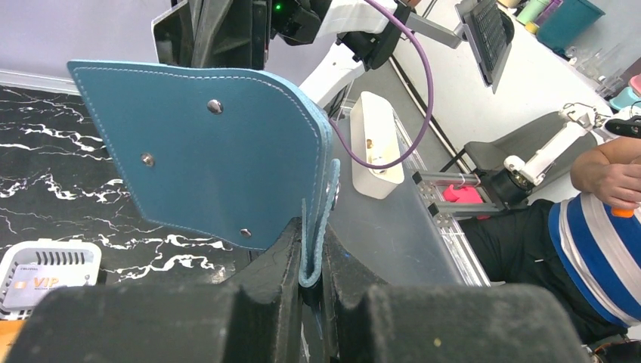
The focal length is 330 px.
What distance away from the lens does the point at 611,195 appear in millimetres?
722

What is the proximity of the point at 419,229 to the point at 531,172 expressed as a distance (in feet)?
1.423

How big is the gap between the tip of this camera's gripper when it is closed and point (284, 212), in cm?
1.2

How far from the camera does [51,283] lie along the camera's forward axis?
0.435 m

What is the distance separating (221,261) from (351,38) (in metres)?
0.444

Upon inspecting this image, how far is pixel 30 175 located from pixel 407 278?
2.390 feet

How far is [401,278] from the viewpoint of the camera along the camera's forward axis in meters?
0.706

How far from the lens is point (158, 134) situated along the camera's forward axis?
152mm

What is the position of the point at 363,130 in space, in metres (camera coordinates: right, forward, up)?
(0.127, 0.855, 0.141)

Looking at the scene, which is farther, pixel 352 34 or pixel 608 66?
pixel 608 66

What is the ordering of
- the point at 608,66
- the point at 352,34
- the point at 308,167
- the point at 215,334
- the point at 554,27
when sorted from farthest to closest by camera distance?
the point at 554,27
the point at 608,66
the point at 352,34
the point at 308,167
the point at 215,334

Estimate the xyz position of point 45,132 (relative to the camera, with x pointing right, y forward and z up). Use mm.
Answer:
(-486, 584, 94)

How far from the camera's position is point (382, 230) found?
0.770 meters

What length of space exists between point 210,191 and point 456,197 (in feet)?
2.979

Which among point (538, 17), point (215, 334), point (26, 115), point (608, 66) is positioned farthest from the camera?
point (538, 17)

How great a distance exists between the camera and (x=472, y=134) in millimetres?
2521

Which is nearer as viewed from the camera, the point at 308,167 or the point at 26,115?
the point at 308,167

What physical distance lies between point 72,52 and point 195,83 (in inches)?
29.32

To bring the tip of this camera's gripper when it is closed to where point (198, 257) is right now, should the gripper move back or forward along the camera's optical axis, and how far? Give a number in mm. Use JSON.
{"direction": "forward", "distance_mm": 410}

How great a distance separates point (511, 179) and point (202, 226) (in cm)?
103.7

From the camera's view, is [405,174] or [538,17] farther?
[538,17]

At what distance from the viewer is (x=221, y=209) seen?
0.170 meters

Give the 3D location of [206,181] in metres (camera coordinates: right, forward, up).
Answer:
(-0.053, 0.161, 0.002)

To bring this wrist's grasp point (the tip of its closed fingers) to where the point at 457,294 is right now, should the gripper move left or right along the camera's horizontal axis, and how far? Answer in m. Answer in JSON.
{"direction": "right", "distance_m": 0.017}

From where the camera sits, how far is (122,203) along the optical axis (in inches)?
22.15

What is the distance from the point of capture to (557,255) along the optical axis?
868 mm

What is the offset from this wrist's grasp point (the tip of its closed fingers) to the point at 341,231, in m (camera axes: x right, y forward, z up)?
(0.061, 0.568, -0.084)
